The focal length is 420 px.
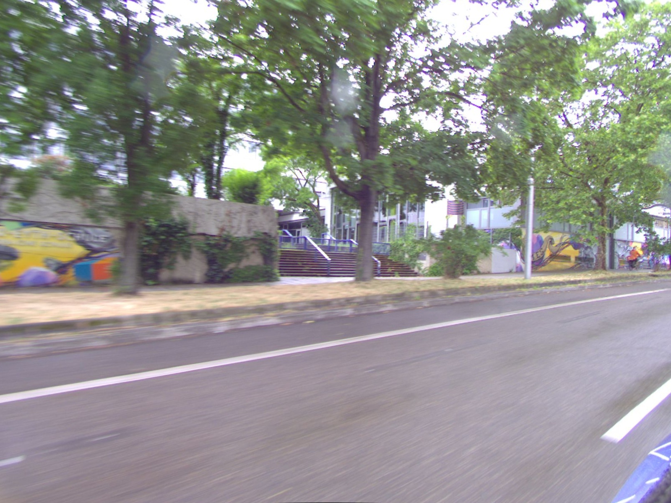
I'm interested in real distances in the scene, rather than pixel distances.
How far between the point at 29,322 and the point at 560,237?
111 ft

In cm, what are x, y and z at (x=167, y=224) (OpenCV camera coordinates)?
(-683, -106, 1686)

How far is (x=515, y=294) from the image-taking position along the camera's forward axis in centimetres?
1403

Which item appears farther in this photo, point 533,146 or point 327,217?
point 327,217

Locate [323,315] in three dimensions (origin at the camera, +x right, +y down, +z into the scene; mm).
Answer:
(-265, 1309, 8952)

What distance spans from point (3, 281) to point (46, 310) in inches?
367

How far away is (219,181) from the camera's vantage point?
20021mm

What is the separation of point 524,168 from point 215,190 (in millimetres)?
13519

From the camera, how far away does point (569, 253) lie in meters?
32.6

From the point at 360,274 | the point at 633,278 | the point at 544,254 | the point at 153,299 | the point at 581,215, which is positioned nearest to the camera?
the point at 153,299

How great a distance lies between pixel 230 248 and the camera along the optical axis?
18.3 meters

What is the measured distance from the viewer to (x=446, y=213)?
33.3 m

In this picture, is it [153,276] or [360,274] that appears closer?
[360,274]

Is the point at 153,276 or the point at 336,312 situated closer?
the point at 336,312

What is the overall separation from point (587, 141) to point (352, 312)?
1711cm

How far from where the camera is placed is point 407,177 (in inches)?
679

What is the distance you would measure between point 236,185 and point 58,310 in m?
14.7

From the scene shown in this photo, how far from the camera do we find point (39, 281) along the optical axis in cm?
1455

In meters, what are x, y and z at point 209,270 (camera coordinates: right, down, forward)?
(-5.38, 0.79, 17.70)

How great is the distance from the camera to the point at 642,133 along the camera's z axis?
17136 millimetres

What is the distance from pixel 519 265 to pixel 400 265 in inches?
363

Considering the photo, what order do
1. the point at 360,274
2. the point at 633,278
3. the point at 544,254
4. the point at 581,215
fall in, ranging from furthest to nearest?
the point at 544,254
the point at 633,278
the point at 581,215
the point at 360,274

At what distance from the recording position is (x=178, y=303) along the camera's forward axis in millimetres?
8267
